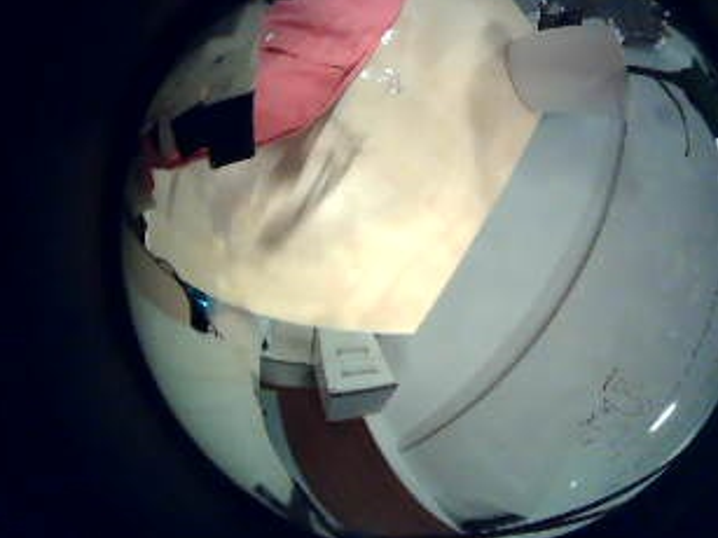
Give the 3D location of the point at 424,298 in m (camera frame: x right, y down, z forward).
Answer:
(0.123, 0.061, 0.331)

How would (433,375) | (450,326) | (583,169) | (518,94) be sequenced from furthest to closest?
(433,375), (450,326), (583,169), (518,94)

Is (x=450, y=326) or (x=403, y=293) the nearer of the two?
(x=403, y=293)

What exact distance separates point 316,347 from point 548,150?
1720mm

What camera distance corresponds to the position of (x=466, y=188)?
0.219 m

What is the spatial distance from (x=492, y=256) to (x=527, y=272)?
17.3cm

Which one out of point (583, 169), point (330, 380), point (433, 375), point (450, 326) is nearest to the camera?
point (583, 169)

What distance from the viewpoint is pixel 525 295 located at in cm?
45.3

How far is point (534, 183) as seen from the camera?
41.0 cm

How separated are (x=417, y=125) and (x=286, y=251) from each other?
227mm

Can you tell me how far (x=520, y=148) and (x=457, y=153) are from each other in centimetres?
17.1

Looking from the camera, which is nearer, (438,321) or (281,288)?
(281,288)

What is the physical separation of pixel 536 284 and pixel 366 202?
661mm

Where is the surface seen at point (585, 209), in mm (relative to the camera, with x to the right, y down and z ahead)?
(751, -176, 227)

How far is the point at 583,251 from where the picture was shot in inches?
9.88

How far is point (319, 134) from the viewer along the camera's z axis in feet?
0.541

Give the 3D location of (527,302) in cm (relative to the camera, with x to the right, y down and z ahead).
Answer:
(58.4, 16.1, 44.2)

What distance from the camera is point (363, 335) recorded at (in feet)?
4.053

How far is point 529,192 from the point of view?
43.3 centimetres

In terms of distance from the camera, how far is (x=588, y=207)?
8.54 inches

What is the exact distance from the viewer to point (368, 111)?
0.154 metres

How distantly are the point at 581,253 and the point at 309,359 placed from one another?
194.8cm
